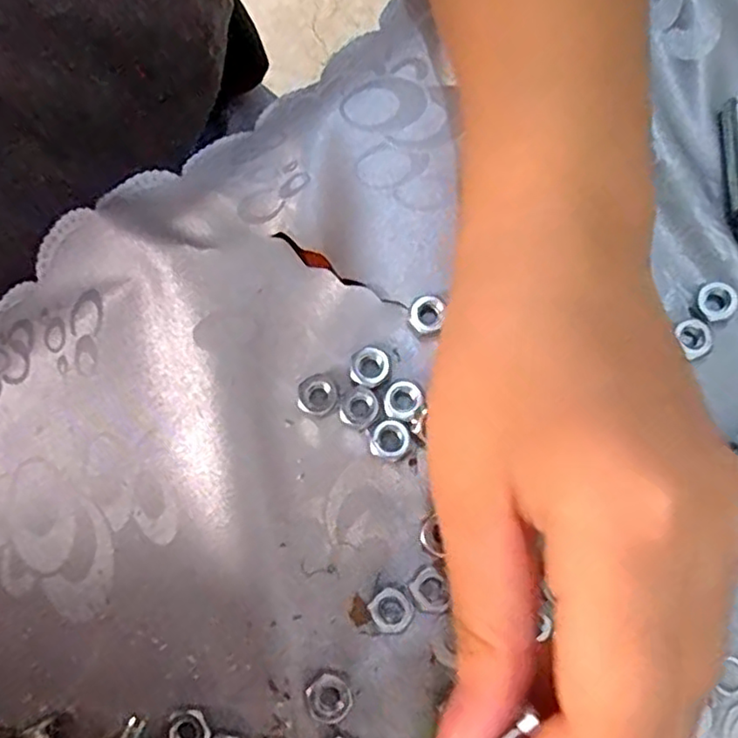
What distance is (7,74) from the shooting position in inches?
10.04

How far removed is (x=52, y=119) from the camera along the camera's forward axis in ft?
0.941

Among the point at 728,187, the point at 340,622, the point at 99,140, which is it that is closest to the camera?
the point at 340,622

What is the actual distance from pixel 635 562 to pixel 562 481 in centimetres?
1.8

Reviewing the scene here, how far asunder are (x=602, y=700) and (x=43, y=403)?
0.189m

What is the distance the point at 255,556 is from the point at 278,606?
1.7cm

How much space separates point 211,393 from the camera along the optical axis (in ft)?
0.688

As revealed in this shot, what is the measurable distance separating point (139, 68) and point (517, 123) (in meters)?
0.210

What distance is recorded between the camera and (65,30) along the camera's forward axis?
255 mm

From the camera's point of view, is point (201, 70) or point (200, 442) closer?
point (200, 442)

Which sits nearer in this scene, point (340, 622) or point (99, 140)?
point (340, 622)

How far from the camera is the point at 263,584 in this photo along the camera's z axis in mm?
199

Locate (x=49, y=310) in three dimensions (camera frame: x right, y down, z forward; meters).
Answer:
(-0.115, -0.021, 0.228)

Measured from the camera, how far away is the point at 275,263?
0.219 m

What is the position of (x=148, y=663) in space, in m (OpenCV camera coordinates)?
(-0.068, 0.091, 0.197)

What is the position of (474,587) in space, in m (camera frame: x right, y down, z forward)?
(0.023, 0.048, 0.139)

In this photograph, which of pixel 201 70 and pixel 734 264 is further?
pixel 201 70

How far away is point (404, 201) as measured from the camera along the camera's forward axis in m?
0.225

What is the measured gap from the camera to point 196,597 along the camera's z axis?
0.657 ft

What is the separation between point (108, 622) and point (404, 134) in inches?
7.59

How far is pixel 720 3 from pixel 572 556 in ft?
0.753

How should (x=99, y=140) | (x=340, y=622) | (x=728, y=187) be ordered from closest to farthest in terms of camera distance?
(x=340, y=622), (x=728, y=187), (x=99, y=140)

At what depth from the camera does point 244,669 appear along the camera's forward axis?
195 millimetres
